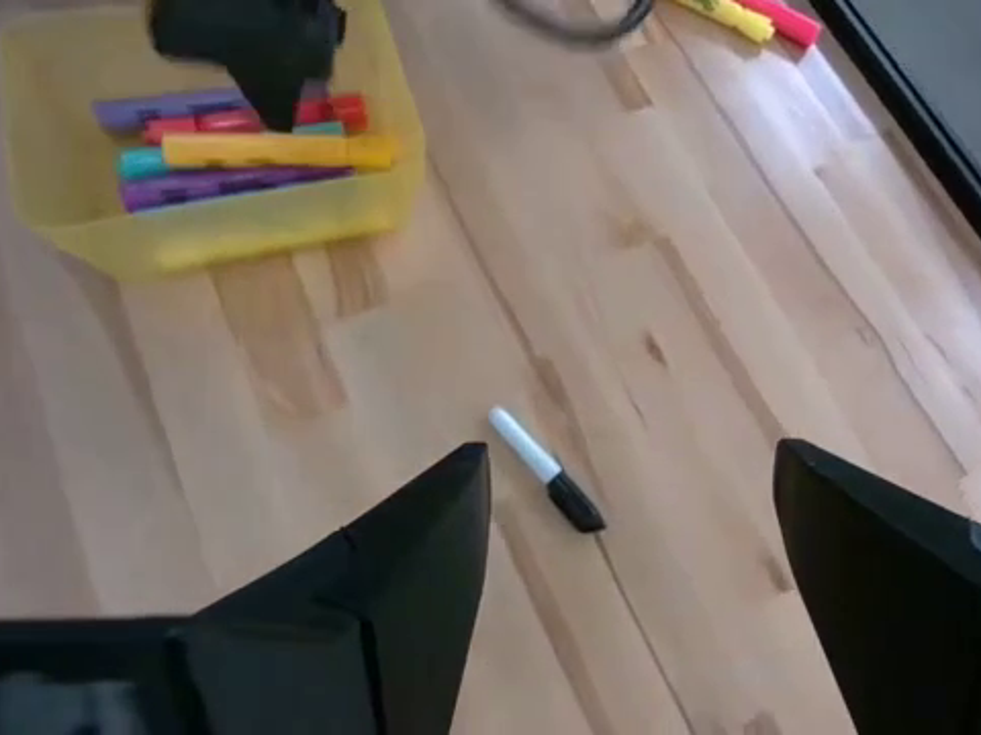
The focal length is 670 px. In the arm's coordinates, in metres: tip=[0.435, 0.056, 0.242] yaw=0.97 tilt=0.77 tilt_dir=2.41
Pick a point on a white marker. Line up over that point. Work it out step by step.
White marker: pixel (544, 470)
Where the gripper would land: (538, 589)
Gap right in the picture ≈ 0.001 m
Gap up in the picture ≈ 0.059 m
Picture right, in the arm's axes = (cos(yaw), sin(yaw)) = (cos(0.97), sin(0.97)) = (0.565, 0.825)
Picture up, in the arm's axes = (-sin(yaw), cos(yaw)) = (-0.825, 0.565)
Move = gap right × picture right + gap up × picture up = 0.001 × (0.565, 0.825) + 0.059 × (-0.825, 0.565) = (-0.048, 0.034) m
New position = tip + move = (0.435, 0.056) + (-0.048, 0.034) = (0.387, 0.090) m
Length of the move = √((-0.048)² + 0.034²) = 0.059 m
Lined up before the move (within 0.02 m)? 0.059 ≥ 0.02, so no
